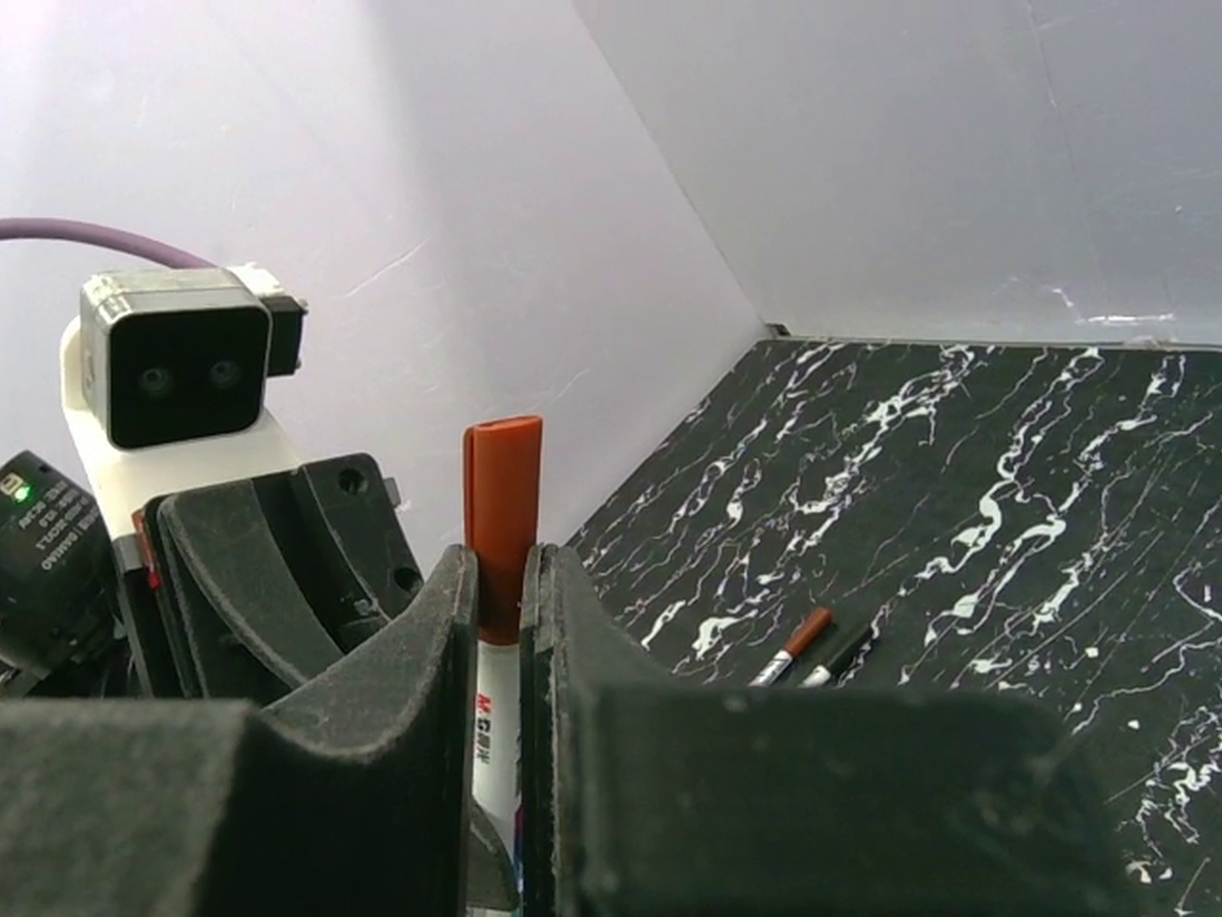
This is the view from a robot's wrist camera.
Side to side, the width of the reddish-brown tube cap seen at 506,440 is about 12 millimeters.
The object referred to as the reddish-brown tube cap seen at 506,440 is roughly 41 millimeters long.
